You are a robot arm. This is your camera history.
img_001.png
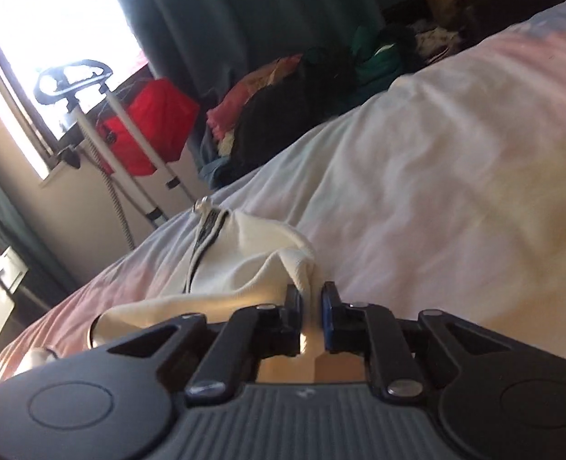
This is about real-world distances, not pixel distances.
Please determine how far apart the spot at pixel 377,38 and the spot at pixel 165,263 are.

36.8 in

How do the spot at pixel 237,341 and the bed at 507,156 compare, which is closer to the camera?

the spot at pixel 237,341

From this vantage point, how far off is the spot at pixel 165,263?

14.6 in

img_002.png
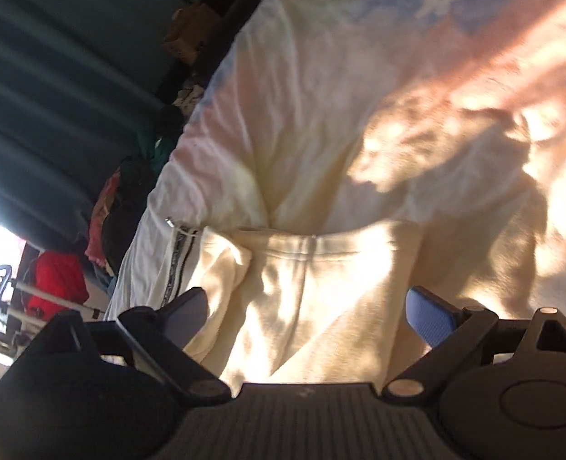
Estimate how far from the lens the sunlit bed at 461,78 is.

9.3 in

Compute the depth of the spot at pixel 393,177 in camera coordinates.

10.4 in

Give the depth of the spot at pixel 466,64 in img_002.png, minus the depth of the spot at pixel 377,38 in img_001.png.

-26.6 in

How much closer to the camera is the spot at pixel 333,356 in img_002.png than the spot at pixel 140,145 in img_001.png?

32.5 in

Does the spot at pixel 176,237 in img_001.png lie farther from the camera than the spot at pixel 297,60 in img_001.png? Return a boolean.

false

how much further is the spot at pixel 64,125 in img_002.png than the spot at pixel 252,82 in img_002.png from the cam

31.5 in

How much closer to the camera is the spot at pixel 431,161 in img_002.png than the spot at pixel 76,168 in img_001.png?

44.1 in

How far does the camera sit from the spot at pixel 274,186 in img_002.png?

15.5 in

